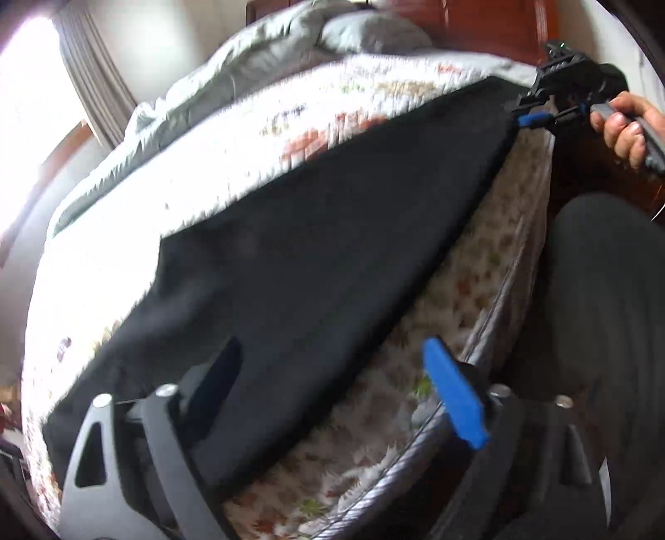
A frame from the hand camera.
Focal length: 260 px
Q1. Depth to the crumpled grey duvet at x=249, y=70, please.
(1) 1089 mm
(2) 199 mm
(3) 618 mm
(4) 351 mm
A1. 3

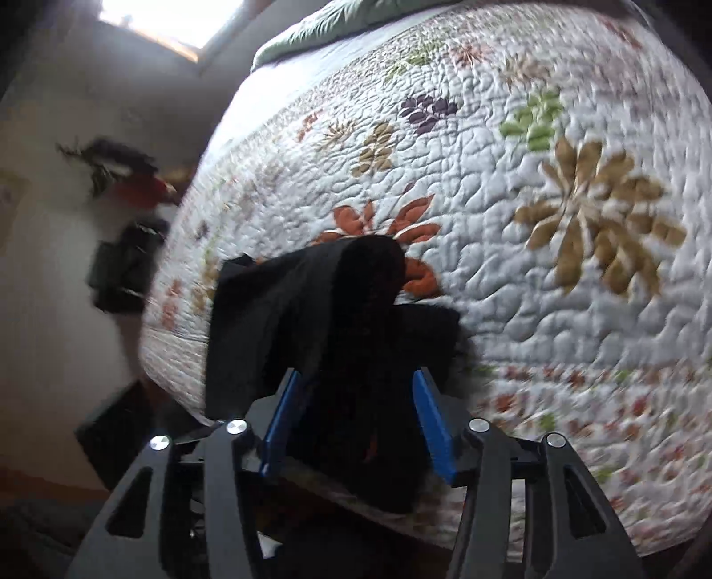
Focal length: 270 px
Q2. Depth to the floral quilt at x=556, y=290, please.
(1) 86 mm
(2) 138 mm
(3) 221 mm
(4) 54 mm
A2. 2

